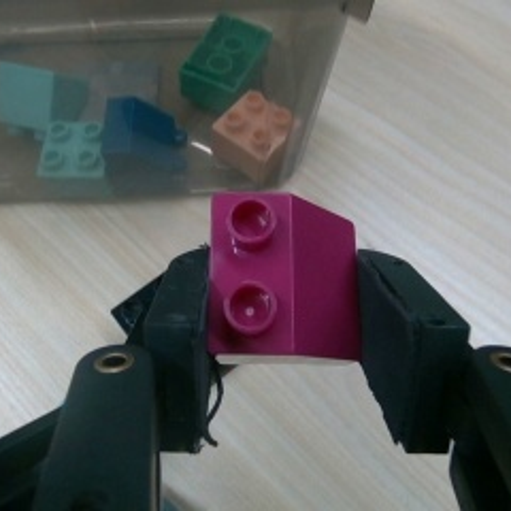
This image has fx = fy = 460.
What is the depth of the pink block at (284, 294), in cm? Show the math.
True size: about 3.2 cm
Edge pixels: (284, 194), (284, 360)
Size in the image = 360 - 194 = 166 px
Depth = focal length * true size / size in the image = 460 * 3.2 / 166 = 8.9 cm
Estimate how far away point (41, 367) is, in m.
0.202
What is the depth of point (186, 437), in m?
0.074
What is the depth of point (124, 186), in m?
0.221
